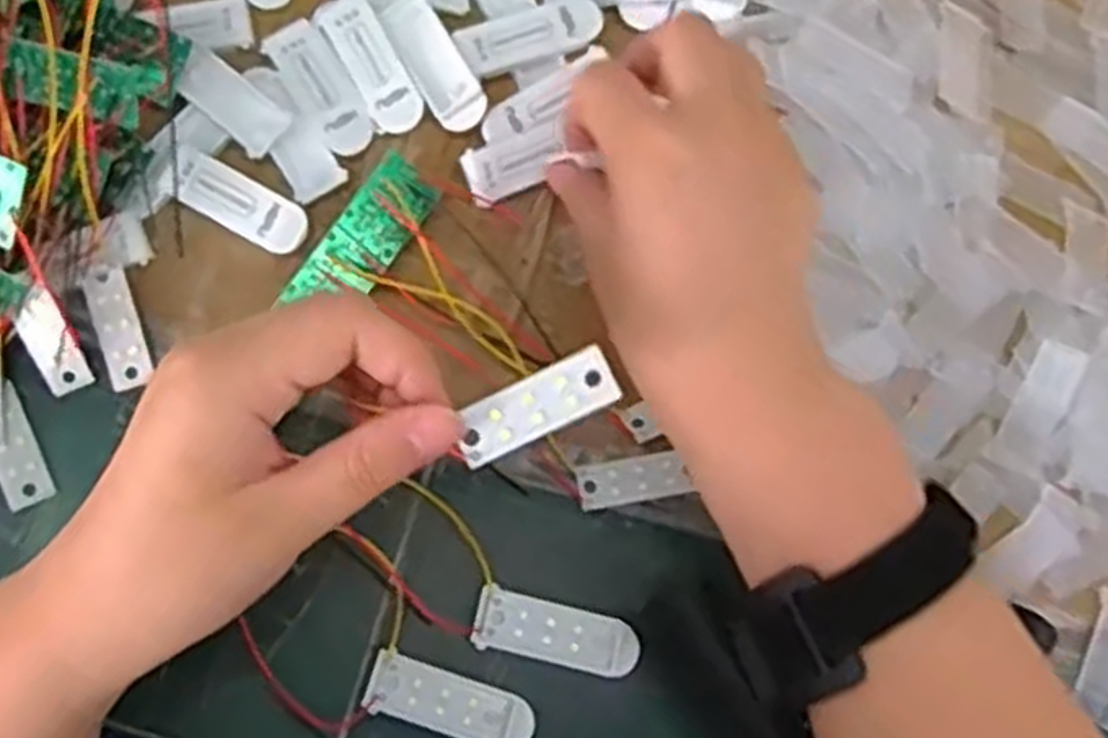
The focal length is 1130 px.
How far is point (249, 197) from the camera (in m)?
0.42
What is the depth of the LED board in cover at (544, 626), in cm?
39.9
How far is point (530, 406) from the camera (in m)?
0.31
